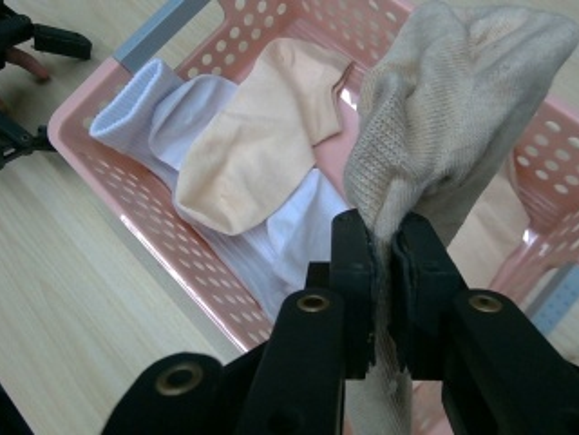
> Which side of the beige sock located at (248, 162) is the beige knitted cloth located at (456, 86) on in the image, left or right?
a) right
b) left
a) right
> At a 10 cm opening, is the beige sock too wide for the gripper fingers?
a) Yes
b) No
b) No
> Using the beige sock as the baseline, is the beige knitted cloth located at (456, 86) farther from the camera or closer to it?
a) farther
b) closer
b) closer
